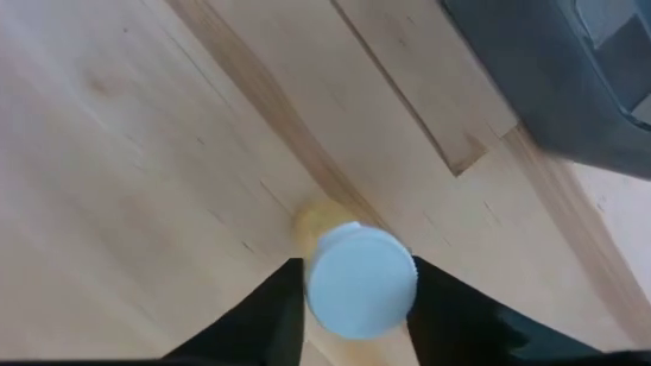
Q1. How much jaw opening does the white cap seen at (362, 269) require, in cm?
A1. Approx. 2.5 centimetres

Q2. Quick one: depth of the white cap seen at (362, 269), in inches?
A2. Approx. 3.3 inches

